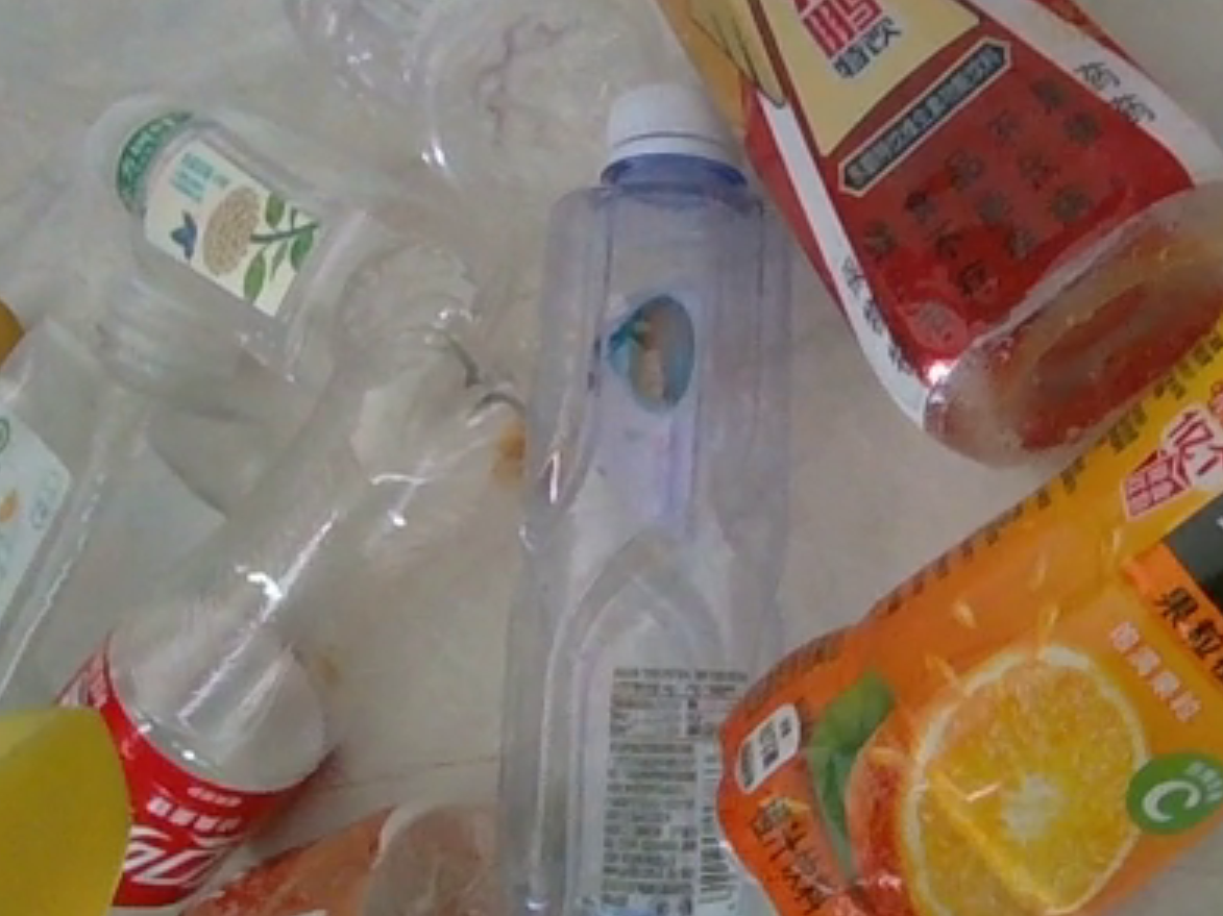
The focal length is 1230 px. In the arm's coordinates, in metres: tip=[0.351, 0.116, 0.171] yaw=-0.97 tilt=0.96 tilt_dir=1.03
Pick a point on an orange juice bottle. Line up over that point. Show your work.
Orange juice bottle: pixel (1133, 704)
Spot straight below the gripper: (1095, 773)
Gap right in the image: about 0.007 m
Gap up in the image: about 0.010 m
Image right, in the arm's axes = (cos(yaw), sin(yaw)) = (cos(-0.97), sin(-0.97)) = (0.565, -0.825)
Image up, in the arm's axes = (-sin(yaw), cos(yaw)) = (0.825, 0.565)
Move = gap right * image right + gap up * image up = 0.007 * (0.565, -0.825) + 0.010 * (0.825, 0.565) = (0.012, 0.000) m
Target = tip + move = (0.351, 0.116) + (0.012, 0.000) = (0.363, 0.116) m
Distance to move = sqrt(0.012^2 + 0.000^2) = 0.012 m
Lined up before the move (within 0.02 m)? 0.012 < 0.02, so yes
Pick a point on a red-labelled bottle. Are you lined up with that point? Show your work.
Red-labelled bottle: pixel (930, 110)
Spot straight below the gripper: (1095, 773)
Gap right in the image: about -0.012 m
Gap up in the image: about 0.106 m
Image right, in the arm's axes = (cos(yaw), sin(yaw)) = (cos(-0.97), sin(-0.97)) = (0.565, -0.825)
Image up, in the arm's axes = (-sin(yaw), cos(yaw)) = (0.825, 0.565)
Move = gap right * image right + gap up * image up = -0.012 * (0.565, -0.825) + 0.106 * (0.825, 0.565) = (0.081, 0.070) m
Target = tip + move = (0.351, 0.116) + (0.081, 0.070) = (0.432, 0.186) m
Distance to move = sqrt(0.081^2 + 0.070^2) = 0.107 m
Lined up (within 0.02 m)? 0.107 >= 0.02, so no
